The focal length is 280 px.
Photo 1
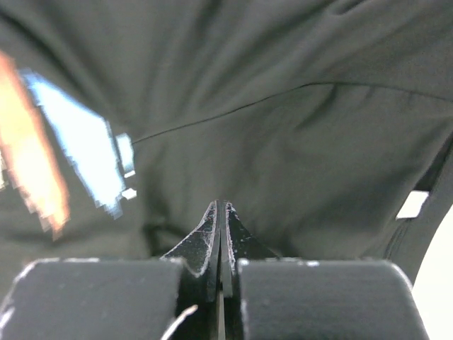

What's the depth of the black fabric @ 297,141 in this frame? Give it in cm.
17.2 cm

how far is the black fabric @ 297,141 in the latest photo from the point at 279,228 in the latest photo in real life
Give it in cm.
6.2 cm

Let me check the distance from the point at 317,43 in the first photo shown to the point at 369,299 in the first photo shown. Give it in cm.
15.2 cm

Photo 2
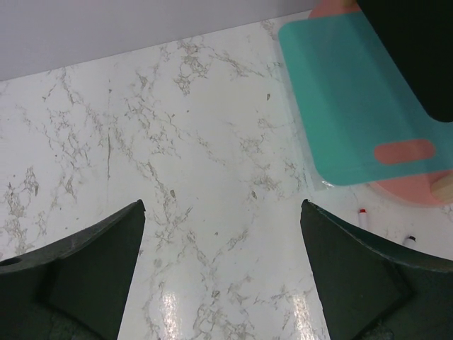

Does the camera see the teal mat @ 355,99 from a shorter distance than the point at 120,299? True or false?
false

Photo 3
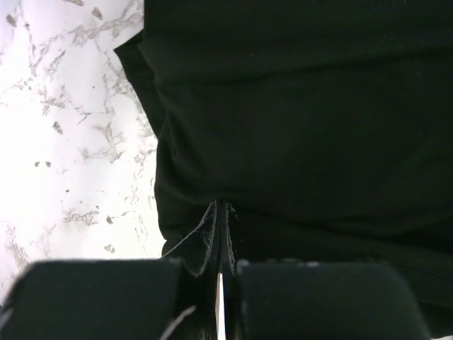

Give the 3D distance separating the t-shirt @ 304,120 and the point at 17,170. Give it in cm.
24.5 cm

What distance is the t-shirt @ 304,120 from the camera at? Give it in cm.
12.4 cm

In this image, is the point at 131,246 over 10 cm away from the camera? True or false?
true

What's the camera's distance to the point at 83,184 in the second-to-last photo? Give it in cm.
47.1 cm

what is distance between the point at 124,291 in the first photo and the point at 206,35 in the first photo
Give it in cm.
15.9 cm

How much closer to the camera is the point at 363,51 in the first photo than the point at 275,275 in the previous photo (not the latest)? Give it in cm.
22.8 cm

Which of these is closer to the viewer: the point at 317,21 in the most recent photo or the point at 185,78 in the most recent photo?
the point at 317,21 in the most recent photo

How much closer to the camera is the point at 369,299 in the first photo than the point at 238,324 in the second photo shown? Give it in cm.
33.3 cm

